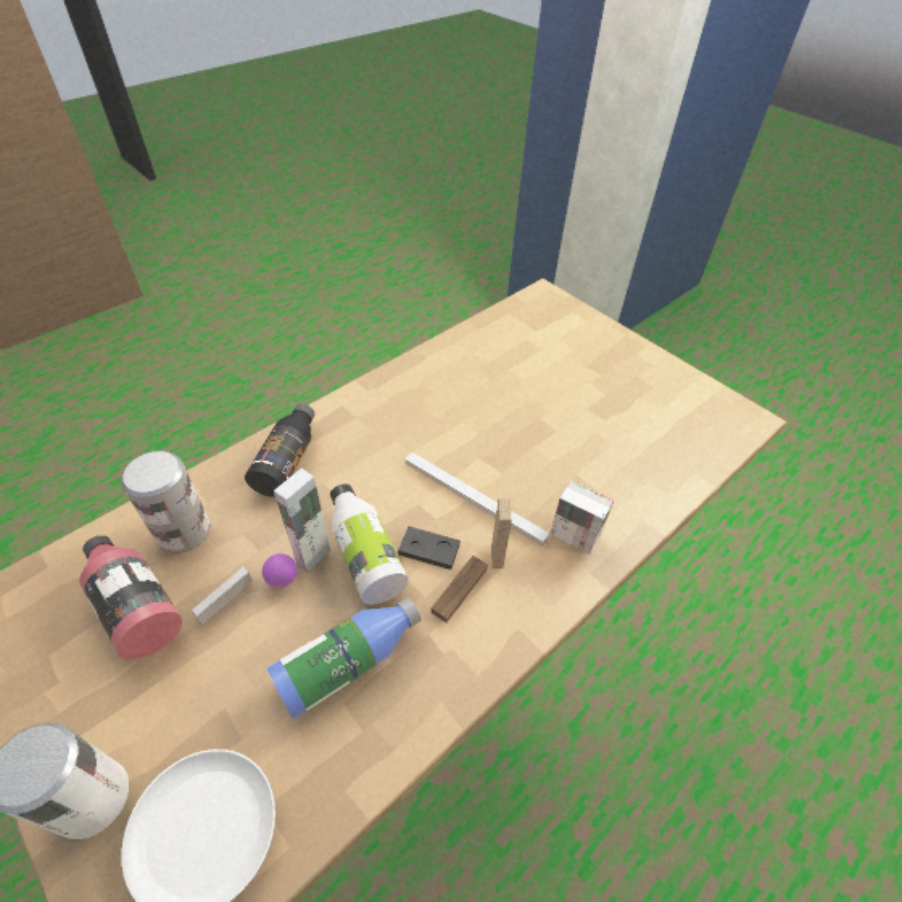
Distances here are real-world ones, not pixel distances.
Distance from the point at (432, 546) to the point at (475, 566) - 0.060 meters
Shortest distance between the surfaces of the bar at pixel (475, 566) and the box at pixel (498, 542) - 0.006 meters
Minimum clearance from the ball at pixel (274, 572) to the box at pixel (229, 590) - 0.015 meters
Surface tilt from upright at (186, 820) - 90 deg
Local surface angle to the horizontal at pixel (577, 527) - 90 deg
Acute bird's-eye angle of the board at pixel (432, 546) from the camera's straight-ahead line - 75 deg
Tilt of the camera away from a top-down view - 41 deg
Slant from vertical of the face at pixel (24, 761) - 90 deg
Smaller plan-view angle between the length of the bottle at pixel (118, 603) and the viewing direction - 44 deg
